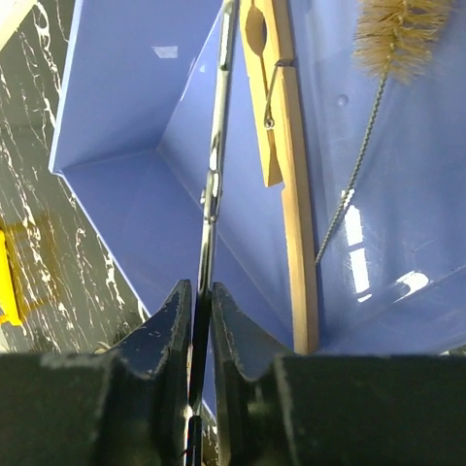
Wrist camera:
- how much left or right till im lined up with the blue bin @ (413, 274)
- 88 mm right
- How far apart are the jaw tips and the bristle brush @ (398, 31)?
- around 110 mm
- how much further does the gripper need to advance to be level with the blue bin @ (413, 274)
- around 7 mm
